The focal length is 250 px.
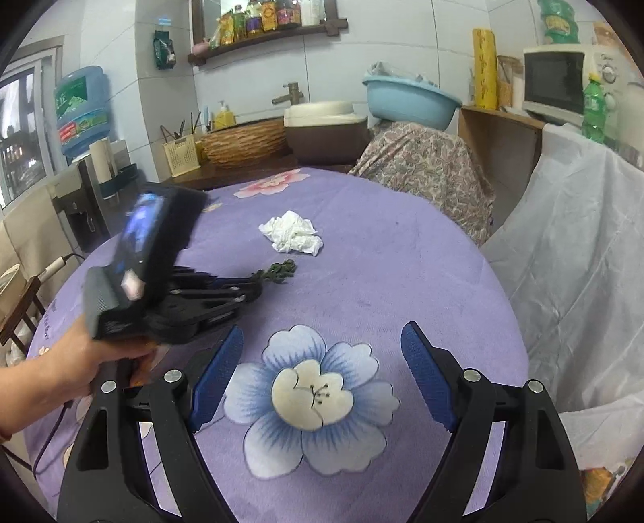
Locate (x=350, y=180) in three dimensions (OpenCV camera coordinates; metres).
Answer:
(0.052, -0.145, 0.437)

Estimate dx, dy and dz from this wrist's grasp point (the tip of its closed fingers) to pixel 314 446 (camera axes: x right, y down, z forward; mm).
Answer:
(-6, 96, 10)

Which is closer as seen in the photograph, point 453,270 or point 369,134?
point 453,270

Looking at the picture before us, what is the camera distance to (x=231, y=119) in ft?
3.272

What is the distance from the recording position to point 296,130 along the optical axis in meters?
0.622

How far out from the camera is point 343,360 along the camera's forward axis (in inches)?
7.76

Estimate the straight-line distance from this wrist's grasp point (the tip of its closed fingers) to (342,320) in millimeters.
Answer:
106

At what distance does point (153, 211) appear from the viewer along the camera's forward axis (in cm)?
12.1

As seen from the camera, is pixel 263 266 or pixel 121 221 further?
pixel 121 221

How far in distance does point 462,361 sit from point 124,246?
0.272 metres

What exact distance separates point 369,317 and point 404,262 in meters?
0.089

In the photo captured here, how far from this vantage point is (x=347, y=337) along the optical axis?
0.215 m

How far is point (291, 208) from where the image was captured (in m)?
0.395

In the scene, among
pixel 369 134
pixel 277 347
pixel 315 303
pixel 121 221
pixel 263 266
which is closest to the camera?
pixel 277 347

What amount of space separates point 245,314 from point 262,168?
0.588 m

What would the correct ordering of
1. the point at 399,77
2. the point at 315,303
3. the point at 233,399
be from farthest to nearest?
the point at 399,77, the point at 315,303, the point at 233,399

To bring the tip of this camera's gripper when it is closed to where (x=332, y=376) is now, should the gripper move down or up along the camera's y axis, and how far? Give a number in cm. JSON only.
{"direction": "down", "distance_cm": 5.8}

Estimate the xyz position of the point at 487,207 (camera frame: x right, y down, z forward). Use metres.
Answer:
(0.583, -0.186, 0.720)

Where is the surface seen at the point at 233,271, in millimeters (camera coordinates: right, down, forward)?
(-114, 14, 304)

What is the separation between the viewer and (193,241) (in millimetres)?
358

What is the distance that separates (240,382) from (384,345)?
0.129 meters

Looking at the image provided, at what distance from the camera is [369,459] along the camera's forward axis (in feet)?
0.418

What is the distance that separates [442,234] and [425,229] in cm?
2.6

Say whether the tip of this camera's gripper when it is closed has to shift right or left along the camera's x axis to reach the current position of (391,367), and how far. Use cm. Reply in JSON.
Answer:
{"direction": "right", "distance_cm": 5.6}

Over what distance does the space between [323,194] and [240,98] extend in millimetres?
954

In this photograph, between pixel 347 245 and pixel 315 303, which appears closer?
pixel 315 303

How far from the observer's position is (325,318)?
0.774ft
